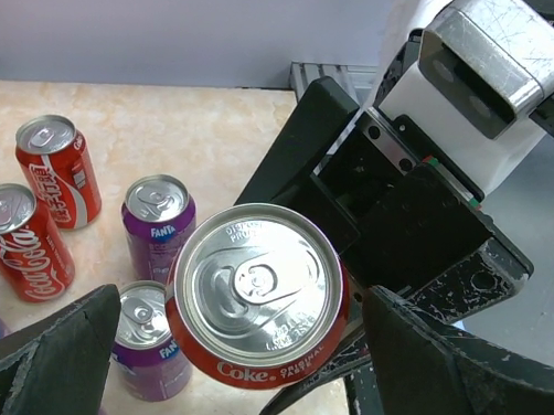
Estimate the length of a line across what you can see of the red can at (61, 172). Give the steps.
Actual span ≈ 11.8 cm
Edge pixels: (37, 118), (85, 225)
Span in pixels = √((85 − 37)² + (225 − 118)²) = 117 px
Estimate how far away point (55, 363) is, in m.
0.100
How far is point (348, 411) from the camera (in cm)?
38.8
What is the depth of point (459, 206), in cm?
16.8
